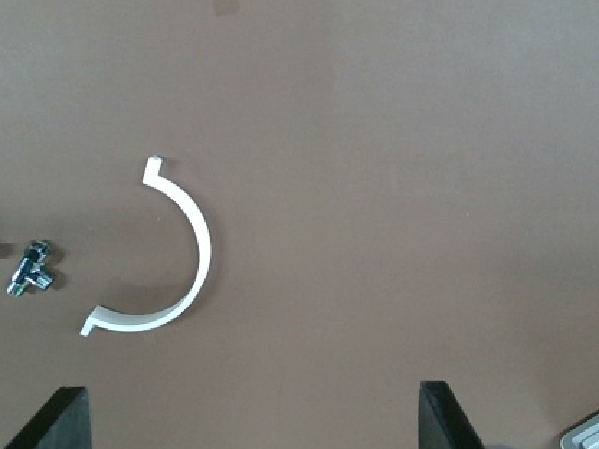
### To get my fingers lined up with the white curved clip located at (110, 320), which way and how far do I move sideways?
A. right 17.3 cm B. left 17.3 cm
B

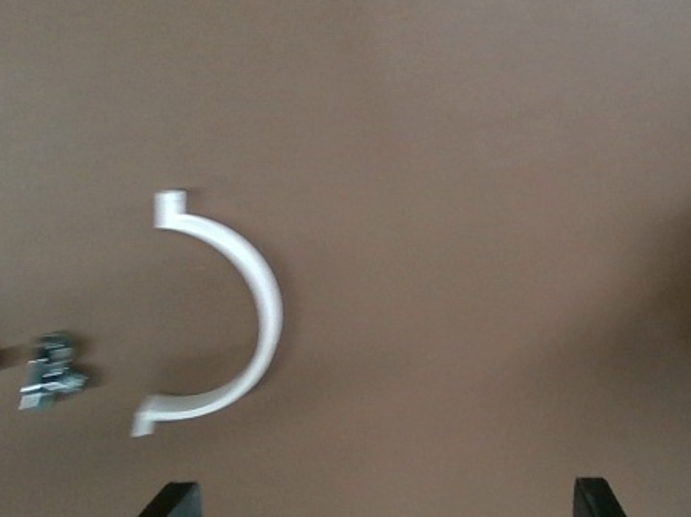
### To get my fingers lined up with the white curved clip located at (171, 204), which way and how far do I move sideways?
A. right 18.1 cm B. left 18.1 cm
B

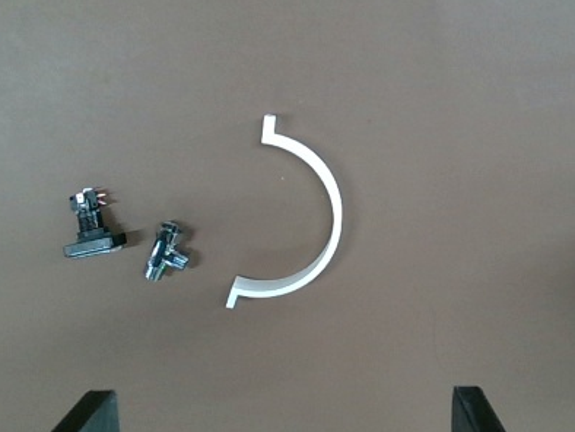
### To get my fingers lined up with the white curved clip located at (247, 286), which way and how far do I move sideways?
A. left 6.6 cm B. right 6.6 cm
A

